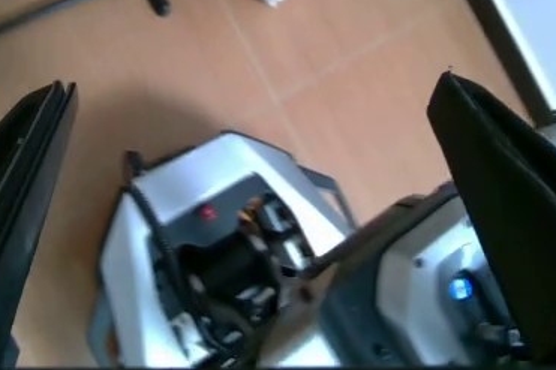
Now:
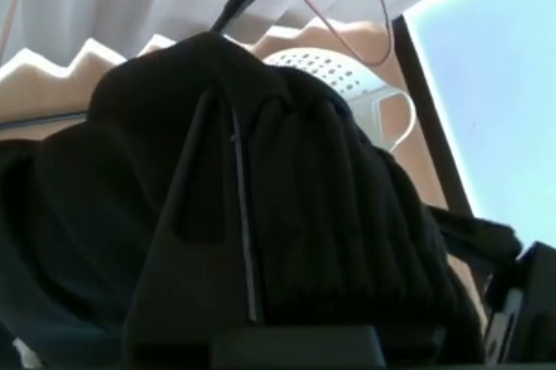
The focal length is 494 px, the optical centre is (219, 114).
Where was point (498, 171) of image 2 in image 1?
out of view
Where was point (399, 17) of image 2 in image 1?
out of view
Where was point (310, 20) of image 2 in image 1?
out of view
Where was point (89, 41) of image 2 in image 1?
out of view
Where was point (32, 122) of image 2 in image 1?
out of view
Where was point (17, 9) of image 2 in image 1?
out of view
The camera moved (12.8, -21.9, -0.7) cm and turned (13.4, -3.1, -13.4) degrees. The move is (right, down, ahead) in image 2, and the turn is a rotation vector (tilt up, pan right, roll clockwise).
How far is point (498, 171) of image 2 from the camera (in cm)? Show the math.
Same point in image 1: out of view, so can't triangulate
Estimated depth: about 151.5 cm
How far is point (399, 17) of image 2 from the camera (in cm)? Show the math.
Same point in image 1: out of view, so can't triangulate
Estimated depth: about 176.3 cm
